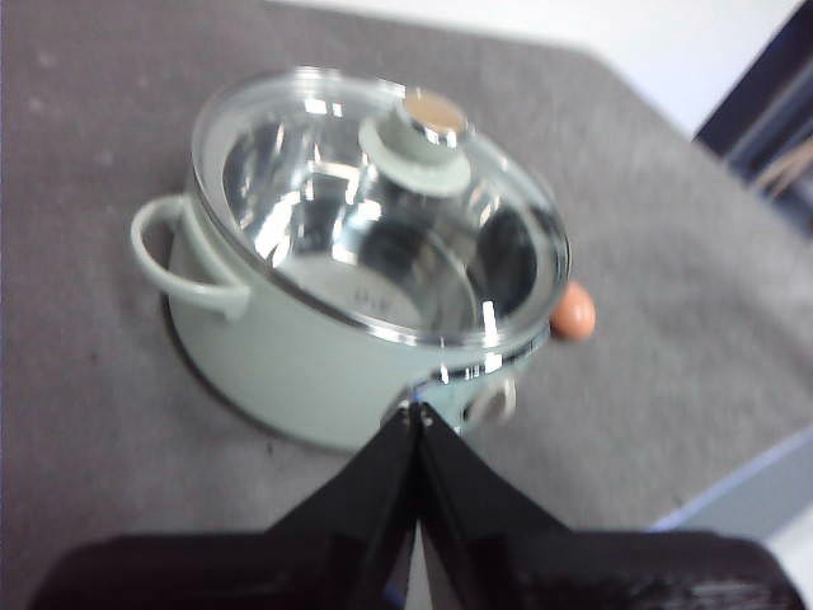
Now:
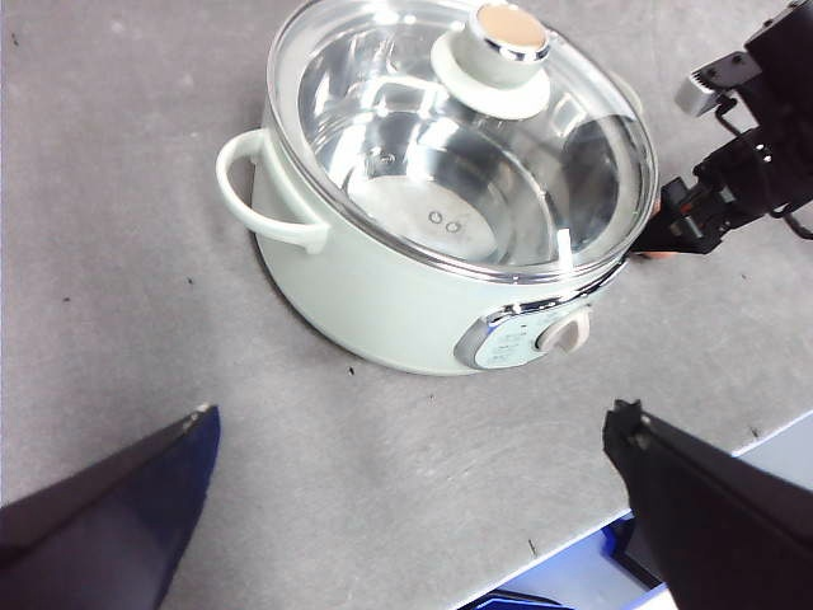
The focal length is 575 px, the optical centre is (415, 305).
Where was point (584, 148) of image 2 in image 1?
[502, 229]
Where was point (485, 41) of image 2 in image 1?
[412, 123]
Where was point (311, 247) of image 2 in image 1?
[230, 311]
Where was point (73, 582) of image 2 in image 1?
on the gripper
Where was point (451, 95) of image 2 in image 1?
[379, 173]
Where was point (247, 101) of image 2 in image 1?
[168, 181]
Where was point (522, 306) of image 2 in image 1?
[449, 373]
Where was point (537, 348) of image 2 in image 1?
[466, 420]
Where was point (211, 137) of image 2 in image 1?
[128, 212]
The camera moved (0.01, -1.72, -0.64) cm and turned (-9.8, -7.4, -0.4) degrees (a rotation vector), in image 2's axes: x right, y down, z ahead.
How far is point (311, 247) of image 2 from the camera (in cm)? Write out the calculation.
In image 1: (230, 311)
Lens distortion: small
With the camera's turn undone = (230, 311) rotated by (9.8, 7.4, 0.4) degrees = (308, 212)
Shift in y = 212 - 247 = -35 px
Pixels from centre = 212 - 305 = -93 px
Depth = (focal length * move down - pixels from centre * move ahead) / shift = (575 * (-1.72) - (-93) * (-0.64)) / (-35) = (-989 - 59.52) / (-35) = -1048.52 / (-35) = 30.0 cm
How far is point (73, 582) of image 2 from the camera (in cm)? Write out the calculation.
In image 1: it moves with the camera, so can't triangulate
Depth by eye: about 8.3 cm
